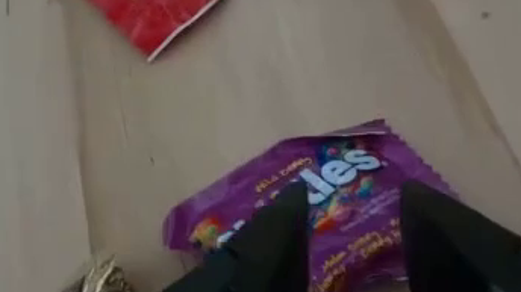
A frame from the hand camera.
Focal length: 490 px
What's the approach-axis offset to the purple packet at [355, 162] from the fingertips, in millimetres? 41 millimetres.
